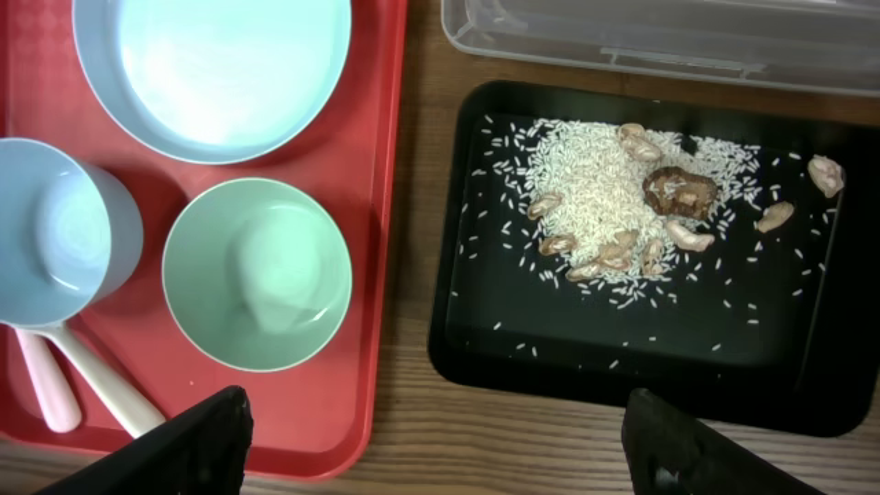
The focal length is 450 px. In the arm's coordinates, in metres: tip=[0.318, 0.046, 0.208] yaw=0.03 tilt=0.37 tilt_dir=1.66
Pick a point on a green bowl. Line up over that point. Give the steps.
Green bowl: at (255, 261)
Where the gripper would land: (443, 280)
Offset right in the image ~ -0.133 m
Offset up in the image ~ 0.010 m
Image right, in the arm's axes = (cos(yaw), sin(yaw)) = (cos(0.03), sin(0.03)) = (1.000, 0.030)
Image up, in the arm's axes = (-sin(yaw), cos(yaw)) = (-0.030, 1.000)
Move = offset right * image right + offset up * image up = -0.133 * (1.000, 0.030) + 0.010 * (-0.030, 1.000) = (-0.133, 0.006) m
Target = tip + move = (0.318, 0.046) + (-0.133, 0.006) = (0.185, 0.052) m
Length of the move = sqrt((-0.133)**2 + 0.006**2) = 0.133 m
Lined up to begin with (within 0.02 m)? 0.133 >= 0.02, so no
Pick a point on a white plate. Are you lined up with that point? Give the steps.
White plate: at (212, 70)
Where the gripper would land: (443, 280)
Offset right in the image ~ -0.160 m
Offset up in the image ~ 0.142 m
Image right, in the arm's axes = (cos(yaw), sin(yaw)) = (cos(0.03), sin(0.03)) = (1.000, 0.030)
Image up, in the arm's axes = (-sin(yaw), cos(yaw)) = (-0.030, 1.000)
Move = offset right * image right + offset up * image up = -0.160 * (1.000, 0.030) + 0.142 * (-0.030, 1.000) = (-0.164, 0.137) m
Target = tip + move = (0.318, 0.046) + (-0.164, 0.137) = (0.154, 0.183) m
Length of the move = sqrt((-0.164)**2 + 0.137**2) = 0.214 m
Lined up (within 0.02 m)? 0.214 >= 0.02, so no
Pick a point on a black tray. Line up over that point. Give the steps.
Black tray: at (787, 378)
Where the gripper would land: (443, 280)
Offset right in the image ~ 0.235 m
Offset up in the image ~ -0.067 m
Image right, in the arm's axes = (cos(yaw), sin(yaw)) = (cos(0.03), sin(0.03)) = (1.000, 0.030)
Image up, in the arm's axes = (-sin(yaw), cos(yaw)) = (-0.030, 1.000)
Move = offset right * image right + offset up * image up = 0.235 * (1.000, 0.030) + (-0.067) * (-0.030, 1.000) = (0.237, -0.060) m
Target = tip + move = (0.318, 0.046) + (0.237, -0.060) = (0.555, -0.014) m
Length of the move = sqrt(0.237**2 + (-0.060)**2) = 0.244 m
Lined up to begin with (within 0.02 m)? 0.244 >= 0.02, so no
